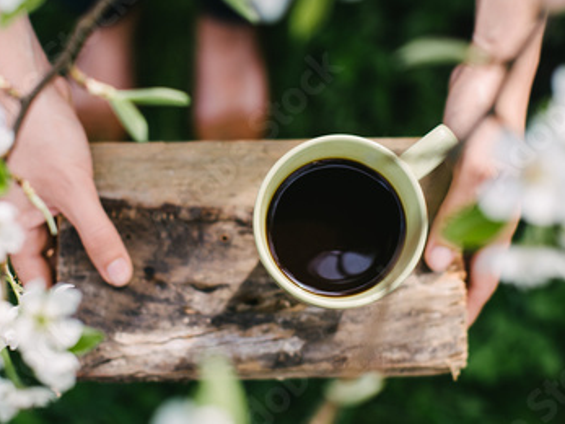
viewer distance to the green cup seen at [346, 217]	509 mm
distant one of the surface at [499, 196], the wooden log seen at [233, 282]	the wooden log seen at [233, 282]
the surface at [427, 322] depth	497 mm
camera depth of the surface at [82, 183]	492 mm
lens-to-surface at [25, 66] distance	503 mm
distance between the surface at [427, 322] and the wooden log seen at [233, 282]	107 mm
